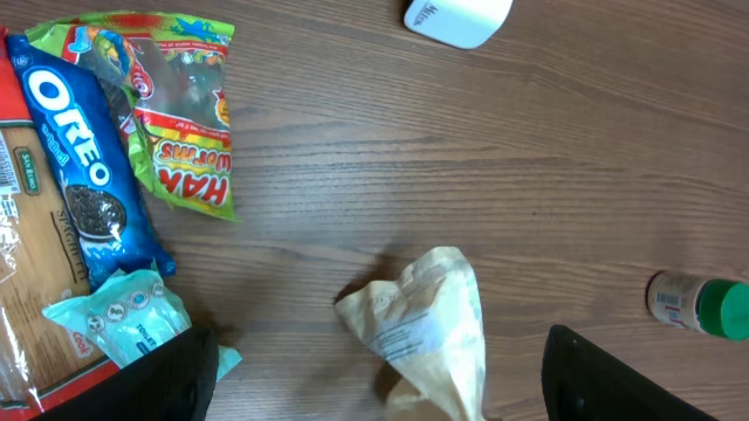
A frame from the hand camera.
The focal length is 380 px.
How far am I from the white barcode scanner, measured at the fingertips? 13.9 inches in a straight line.
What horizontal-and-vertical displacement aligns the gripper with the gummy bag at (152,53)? Needs 6.1 inches left and 2.2 inches up to point at the gummy bag at (152,53).
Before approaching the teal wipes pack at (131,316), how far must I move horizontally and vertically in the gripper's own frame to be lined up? To center the teal wipes pack at (131,316) on the tool axis, the gripper moves 6.8 inches left and 4.4 inches down.
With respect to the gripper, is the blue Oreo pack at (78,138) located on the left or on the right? Hmm, left.
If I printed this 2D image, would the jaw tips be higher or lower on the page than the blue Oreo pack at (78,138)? The jaw tips are lower in the 2D image.
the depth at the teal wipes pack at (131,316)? The teal wipes pack at (131,316) sits about 10.5 inches away.
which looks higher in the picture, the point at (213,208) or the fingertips The point at (213,208) is higher in the picture.
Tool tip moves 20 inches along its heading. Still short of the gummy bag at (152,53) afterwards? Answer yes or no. no
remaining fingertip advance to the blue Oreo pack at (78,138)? Approximately 7.7 inches.
